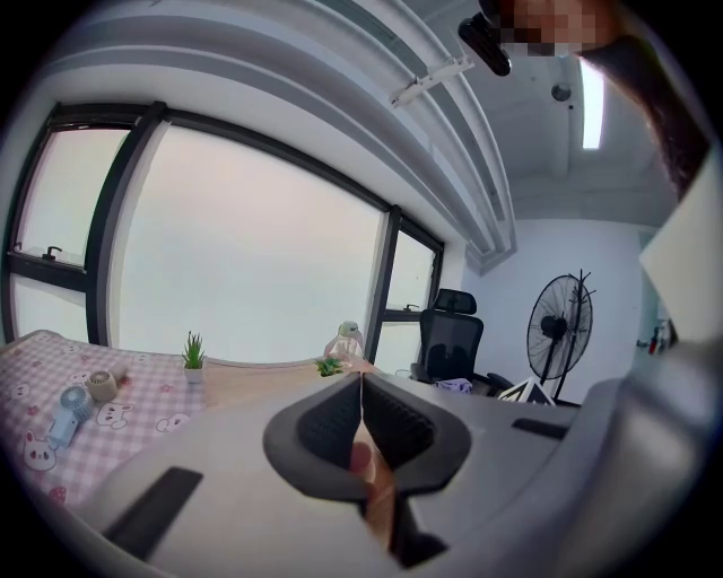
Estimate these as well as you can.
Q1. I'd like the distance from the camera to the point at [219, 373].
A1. Looks like 15.8 inches.

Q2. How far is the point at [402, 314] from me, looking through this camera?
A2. Looks like 61.4 inches.

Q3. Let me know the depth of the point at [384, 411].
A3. 3.0 inches, roughly.

